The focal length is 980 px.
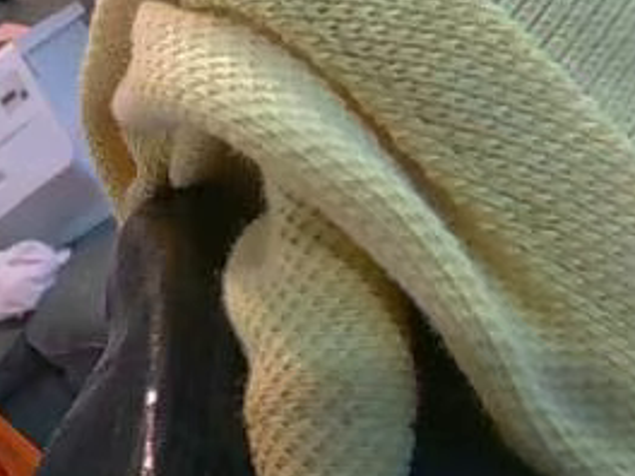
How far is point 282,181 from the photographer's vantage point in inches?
2.54

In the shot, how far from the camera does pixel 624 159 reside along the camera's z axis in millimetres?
65

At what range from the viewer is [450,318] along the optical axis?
6.0 cm

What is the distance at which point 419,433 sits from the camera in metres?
0.062

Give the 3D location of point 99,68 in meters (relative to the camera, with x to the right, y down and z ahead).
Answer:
(-0.022, -0.017, 0.093)

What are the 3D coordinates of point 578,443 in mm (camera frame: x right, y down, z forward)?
(16, 12, 62)

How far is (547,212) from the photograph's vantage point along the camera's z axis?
6.2 centimetres

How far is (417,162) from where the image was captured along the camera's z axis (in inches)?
2.49

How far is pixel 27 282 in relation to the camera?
1120mm

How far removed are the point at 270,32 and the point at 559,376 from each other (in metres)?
0.030

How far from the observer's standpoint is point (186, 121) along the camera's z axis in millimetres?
71

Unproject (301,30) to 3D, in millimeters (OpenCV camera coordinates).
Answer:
(-1, -14, 65)

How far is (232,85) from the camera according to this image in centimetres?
6.5

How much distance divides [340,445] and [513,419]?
0.036 feet

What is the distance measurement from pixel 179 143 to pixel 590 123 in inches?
1.21

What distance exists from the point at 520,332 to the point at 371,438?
1.1 cm
